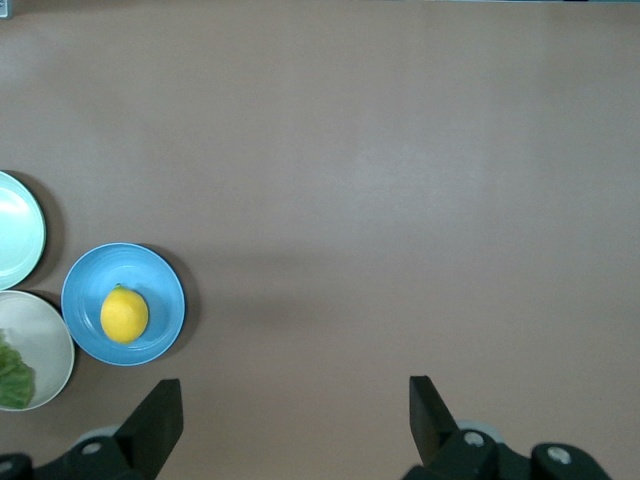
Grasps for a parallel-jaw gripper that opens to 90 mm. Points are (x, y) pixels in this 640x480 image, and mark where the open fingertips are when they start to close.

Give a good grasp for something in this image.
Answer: [[104, 293], [154, 303]]

